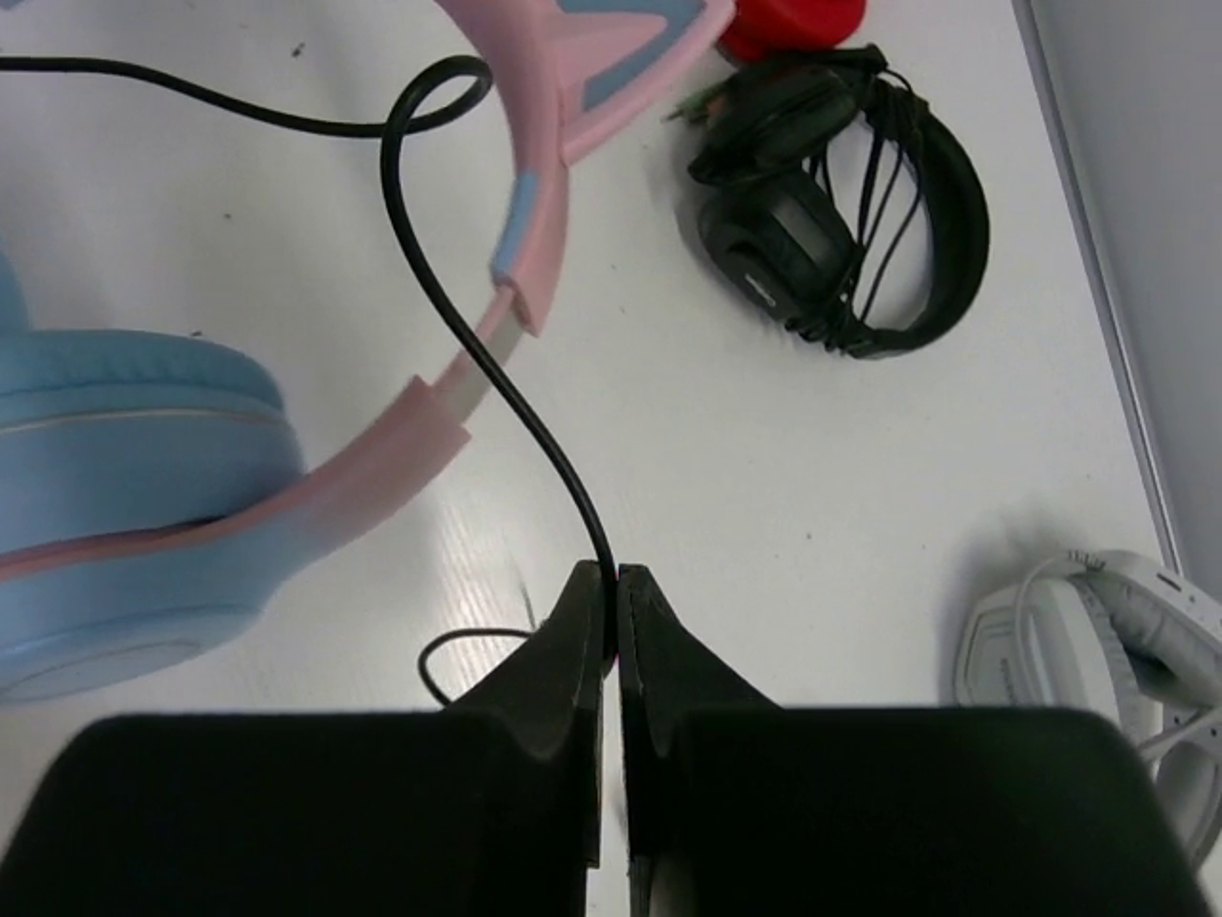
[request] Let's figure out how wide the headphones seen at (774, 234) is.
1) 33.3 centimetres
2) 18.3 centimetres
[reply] 2
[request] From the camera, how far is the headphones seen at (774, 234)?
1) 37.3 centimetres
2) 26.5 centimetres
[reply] 1
